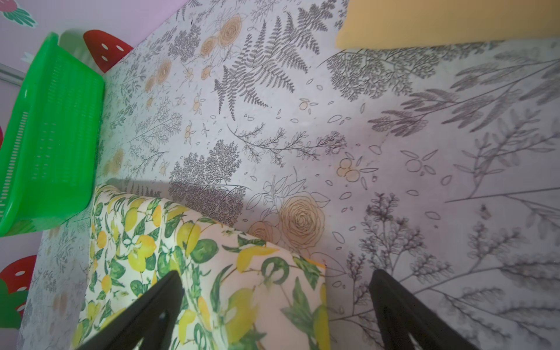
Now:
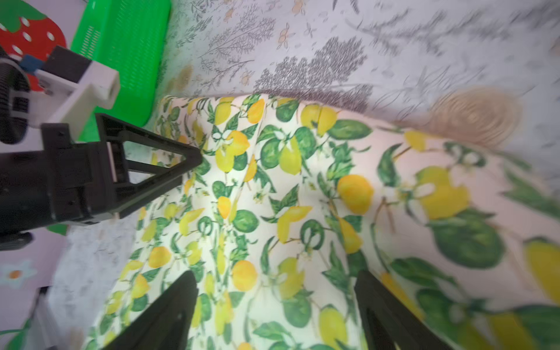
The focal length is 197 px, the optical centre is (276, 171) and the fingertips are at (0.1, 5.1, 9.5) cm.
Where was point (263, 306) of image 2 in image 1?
out of view
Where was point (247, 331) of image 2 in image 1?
out of view
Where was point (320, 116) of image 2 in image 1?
[189, 236]
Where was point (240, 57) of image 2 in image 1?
[159, 147]
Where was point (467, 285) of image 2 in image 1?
out of view
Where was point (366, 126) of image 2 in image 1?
[216, 245]
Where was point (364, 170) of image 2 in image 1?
[205, 294]
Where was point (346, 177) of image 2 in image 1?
[199, 297]
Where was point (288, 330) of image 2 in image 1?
out of view
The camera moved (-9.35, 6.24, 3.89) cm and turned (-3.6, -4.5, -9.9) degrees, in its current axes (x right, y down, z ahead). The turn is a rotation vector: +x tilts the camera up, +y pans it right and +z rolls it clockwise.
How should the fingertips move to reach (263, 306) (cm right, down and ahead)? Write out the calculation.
In image 1: out of view, so can't triangulate
Depth ~ 14.4 cm
Right of the camera ~ -0.9 cm
Down from the camera ~ 9.3 cm
Offset = (right, down, depth) - fingertips = (-0.9, 9.3, 14.4) - (0.1, 5.1, 9.5) = (-1.0, 4.2, 4.9) cm
Between the fingers? no
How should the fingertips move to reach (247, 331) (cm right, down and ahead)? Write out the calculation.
In image 1: out of view, so can't triangulate
Depth ~ 14.8 cm
Right of the camera ~ -2.2 cm
Down from the camera ~ 11.2 cm
Offset = (right, down, depth) - fingertips = (-2.2, 11.2, 14.8) - (0.1, 5.1, 9.5) = (-2.3, 6.1, 5.3) cm
Between the fingers? no
